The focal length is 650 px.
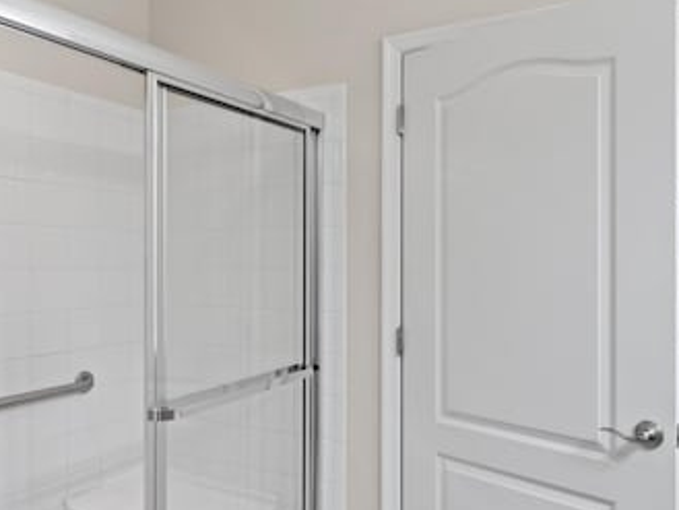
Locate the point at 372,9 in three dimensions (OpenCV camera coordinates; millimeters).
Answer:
(108, -824, 2224)

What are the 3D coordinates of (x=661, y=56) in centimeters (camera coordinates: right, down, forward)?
(78, -48, 162)

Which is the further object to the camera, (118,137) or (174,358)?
(118,137)

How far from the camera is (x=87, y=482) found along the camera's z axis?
2.37 metres

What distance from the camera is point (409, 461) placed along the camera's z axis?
210 cm

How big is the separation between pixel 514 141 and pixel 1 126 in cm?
162

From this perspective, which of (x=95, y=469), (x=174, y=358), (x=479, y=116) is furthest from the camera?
(x=95, y=469)

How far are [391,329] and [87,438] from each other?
3.95 feet

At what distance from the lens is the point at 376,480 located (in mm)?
2185

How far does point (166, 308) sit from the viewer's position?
1.61m

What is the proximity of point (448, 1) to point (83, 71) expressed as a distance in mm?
1336

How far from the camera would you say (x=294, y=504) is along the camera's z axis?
7.09 ft

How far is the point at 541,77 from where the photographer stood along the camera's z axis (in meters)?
1.81

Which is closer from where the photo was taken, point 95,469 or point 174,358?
point 174,358

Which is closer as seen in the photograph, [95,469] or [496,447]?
[496,447]

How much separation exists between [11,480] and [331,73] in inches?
68.9

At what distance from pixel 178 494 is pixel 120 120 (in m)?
1.50

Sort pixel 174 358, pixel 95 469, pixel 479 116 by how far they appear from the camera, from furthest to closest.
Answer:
pixel 95 469, pixel 479 116, pixel 174 358

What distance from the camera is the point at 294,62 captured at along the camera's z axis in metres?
2.38

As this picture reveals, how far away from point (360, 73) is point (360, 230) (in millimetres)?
534

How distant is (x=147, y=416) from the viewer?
1572 millimetres

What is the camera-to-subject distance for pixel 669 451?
5.27 feet

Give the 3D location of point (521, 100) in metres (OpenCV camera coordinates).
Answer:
(0.50, -0.43, 1.85)
